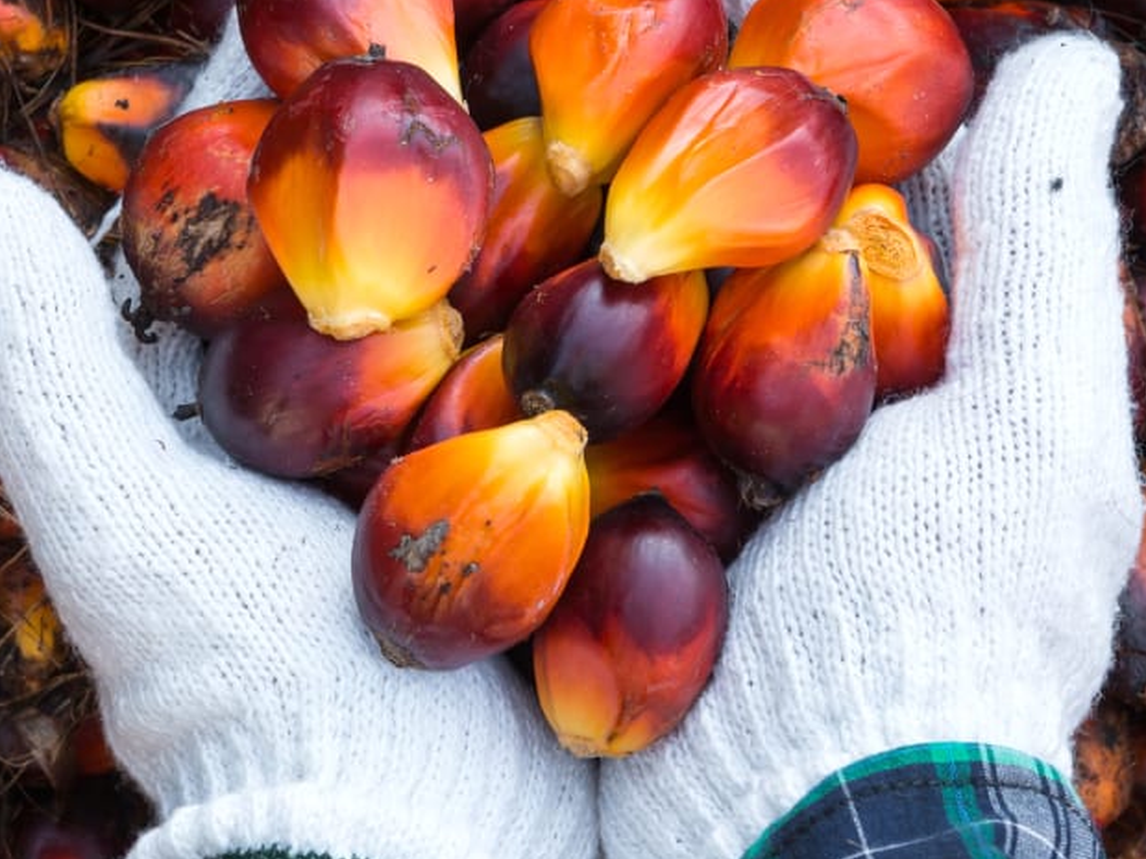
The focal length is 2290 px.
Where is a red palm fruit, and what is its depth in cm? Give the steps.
Location: (365, 193)
Edge pixels: (365, 333), (376, 63)
Apparent span = √((376 − 365)² + (333 − 63)²) = 270 px
Real span ≈ 4.5 cm
Distance = focal length × real span / apparent span = 2290 × 4.5 / 270 = 38.2 cm
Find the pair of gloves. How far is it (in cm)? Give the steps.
Location: (470, 758)
Edge pixels: (73, 638), (1135, 471)
Apparent span = √((1135 − 73)² + (638 − 471)²) = 1075 px
Real span ≈ 19.5 cm
Distance = focal length × real span / apparent span = 2290 × 19.5 / 1075 = 41.5 cm
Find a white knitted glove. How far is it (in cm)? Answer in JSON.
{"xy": [246, 612], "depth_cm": 41.2}
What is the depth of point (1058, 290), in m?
0.426
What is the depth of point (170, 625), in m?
0.416
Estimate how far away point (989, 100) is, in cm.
45.1
